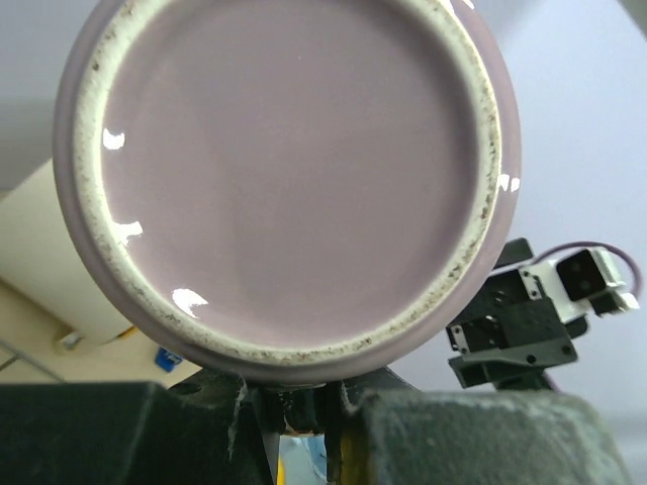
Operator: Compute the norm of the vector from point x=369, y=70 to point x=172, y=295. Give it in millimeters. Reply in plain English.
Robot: Point x=172, y=295 lies at a distance from point x=369, y=70 of about 64 mm.
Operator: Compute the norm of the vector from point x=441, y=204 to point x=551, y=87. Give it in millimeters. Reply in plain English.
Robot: Point x=551, y=87 lies at a distance from point x=441, y=204 of about 769 mm.
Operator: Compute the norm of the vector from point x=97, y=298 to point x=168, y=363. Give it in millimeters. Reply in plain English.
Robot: Point x=168, y=363 lies at a distance from point x=97, y=298 of about 231 mm.
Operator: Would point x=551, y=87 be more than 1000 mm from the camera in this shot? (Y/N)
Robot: N.
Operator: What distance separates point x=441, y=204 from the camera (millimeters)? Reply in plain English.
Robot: Point x=441, y=204 has a depth from the camera of 85 mm.
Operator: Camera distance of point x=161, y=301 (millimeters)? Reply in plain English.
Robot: From the lens, point x=161, y=301 is about 80 mm away.
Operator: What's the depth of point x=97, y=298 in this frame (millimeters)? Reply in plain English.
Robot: From the viewpoint of this photo, point x=97, y=298 is 400 mm away.
